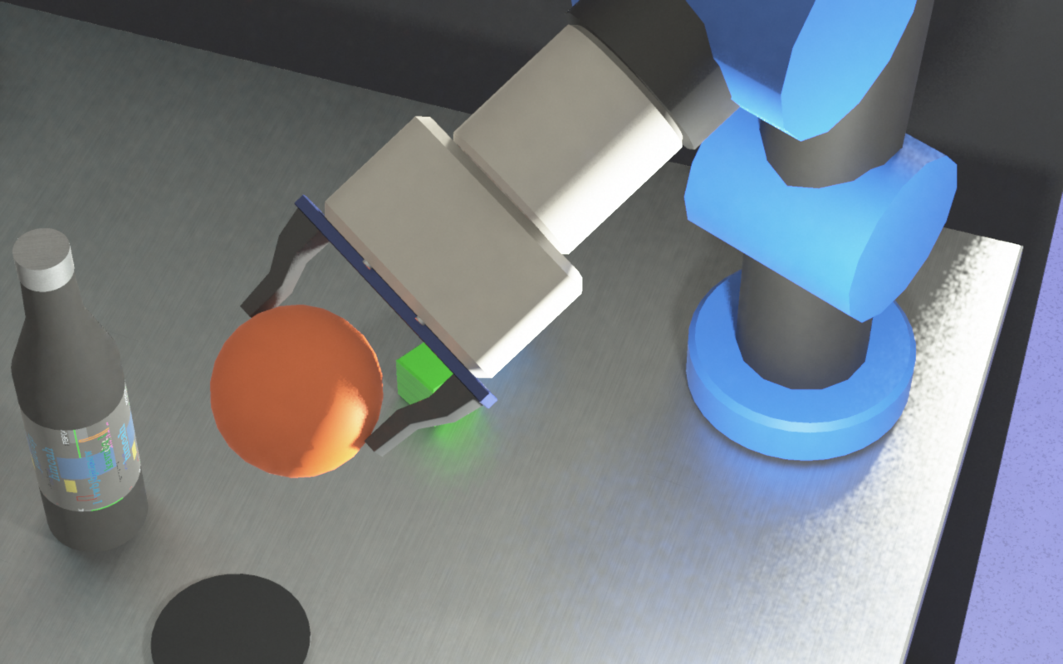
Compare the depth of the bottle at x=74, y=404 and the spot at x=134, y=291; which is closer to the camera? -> The bottle at x=74, y=404
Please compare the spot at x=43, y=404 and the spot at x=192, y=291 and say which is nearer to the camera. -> The spot at x=43, y=404
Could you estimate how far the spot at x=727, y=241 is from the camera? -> Roughly 1.47 meters
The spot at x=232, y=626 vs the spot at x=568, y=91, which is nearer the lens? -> The spot at x=568, y=91
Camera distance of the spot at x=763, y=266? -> Roughly 1.48 meters
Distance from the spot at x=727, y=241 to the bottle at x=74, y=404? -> Roughly 0.38 meters
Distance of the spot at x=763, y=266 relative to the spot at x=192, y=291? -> Roughly 0.38 meters
